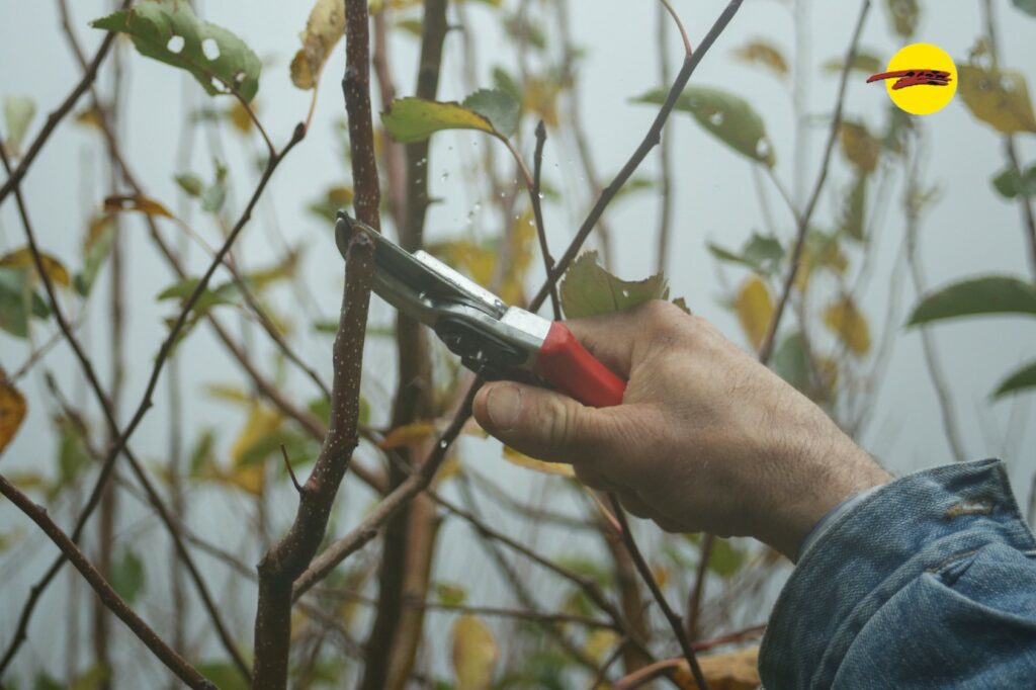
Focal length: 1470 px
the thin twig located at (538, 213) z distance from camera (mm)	595
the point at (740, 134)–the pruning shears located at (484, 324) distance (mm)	204
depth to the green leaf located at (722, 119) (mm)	706
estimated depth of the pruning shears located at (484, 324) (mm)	580
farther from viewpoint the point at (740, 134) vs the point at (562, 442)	point at (740, 134)
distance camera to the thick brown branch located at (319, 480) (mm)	528
